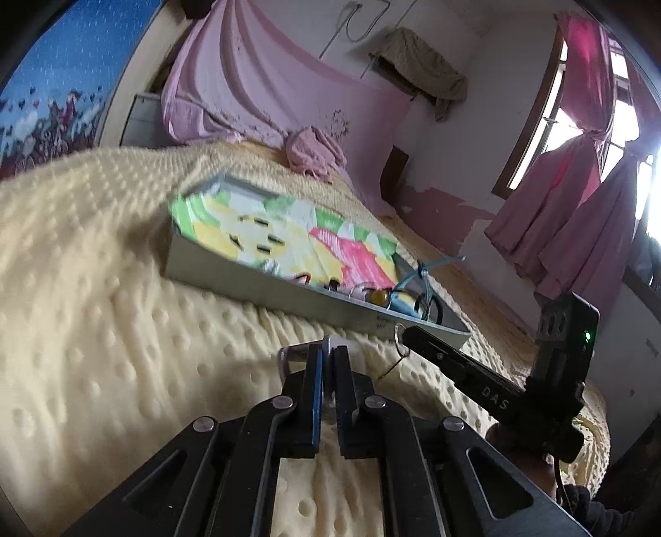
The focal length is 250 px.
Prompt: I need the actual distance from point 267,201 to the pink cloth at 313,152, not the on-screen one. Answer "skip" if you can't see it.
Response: Around 99.3 cm.

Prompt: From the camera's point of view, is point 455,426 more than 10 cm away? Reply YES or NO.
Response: NO

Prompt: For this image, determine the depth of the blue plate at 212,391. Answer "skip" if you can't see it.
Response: skip

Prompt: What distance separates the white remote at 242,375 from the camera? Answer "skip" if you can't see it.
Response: skip

